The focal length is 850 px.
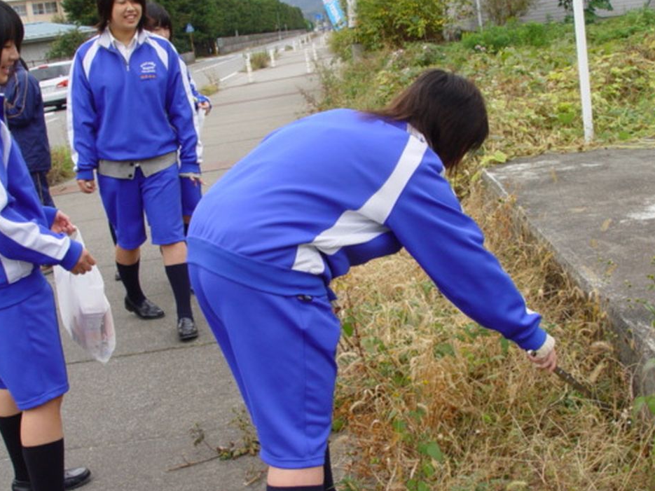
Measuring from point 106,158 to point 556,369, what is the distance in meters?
3.03

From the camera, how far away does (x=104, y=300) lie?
3.30 metres

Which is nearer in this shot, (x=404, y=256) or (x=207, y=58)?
(x=404, y=256)

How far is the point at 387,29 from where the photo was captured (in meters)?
19.3

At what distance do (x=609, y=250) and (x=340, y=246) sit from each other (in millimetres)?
2015

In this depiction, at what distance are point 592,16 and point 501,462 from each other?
1509 centimetres

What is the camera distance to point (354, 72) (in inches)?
620

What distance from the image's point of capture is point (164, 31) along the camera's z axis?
5.88 metres

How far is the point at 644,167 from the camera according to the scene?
537 centimetres

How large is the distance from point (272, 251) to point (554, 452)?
4.28ft

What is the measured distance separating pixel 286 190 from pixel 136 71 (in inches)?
113

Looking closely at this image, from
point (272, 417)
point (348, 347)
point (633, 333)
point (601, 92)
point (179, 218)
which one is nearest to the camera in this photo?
point (272, 417)

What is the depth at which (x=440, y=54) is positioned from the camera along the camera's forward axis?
42.6 ft

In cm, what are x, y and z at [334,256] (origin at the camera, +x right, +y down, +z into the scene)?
(2, 3, 226)

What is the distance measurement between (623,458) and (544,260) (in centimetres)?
147

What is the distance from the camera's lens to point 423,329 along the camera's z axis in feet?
12.5

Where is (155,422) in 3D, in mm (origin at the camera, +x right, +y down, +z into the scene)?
(-792, 815, 3962)

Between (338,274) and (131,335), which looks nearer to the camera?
(338,274)

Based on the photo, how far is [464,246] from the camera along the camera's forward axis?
2.21 m

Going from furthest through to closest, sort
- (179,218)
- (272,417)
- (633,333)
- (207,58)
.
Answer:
1. (207,58)
2. (179,218)
3. (633,333)
4. (272,417)

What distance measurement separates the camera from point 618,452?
8.81 ft

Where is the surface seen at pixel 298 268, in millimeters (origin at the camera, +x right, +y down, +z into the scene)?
(-75, 59, 2170)
